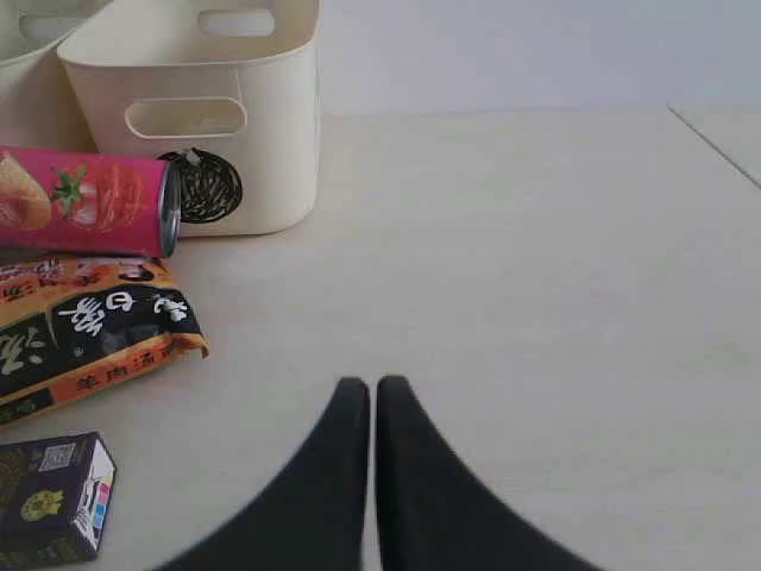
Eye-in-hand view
(1) Does the purple box at (x=48, y=495) lie on the left-hand or right-hand side of the gripper?
Solution: Left
(2) Estimate the left/right move needed to align the gripper with the orange-black bag at (x=90, y=333). (Unit: m) A rough figure will do.
Solution: 0.15m to the left
(3) you need to point at the purple box at (x=48, y=495) - up or down in your camera picture?
Solution: Down
(4) Report the distance the purple box at (x=48, y=495) lies ahead of the fingertips along the gripper's heading. (Unit: m) A rough figure will do.
Solution: Around 0.11m
(5) Still short of the orange-black bag at (x=90, y=333) after the jaws advance 0.13m straight ahead? Return a boolean.
Solution: True
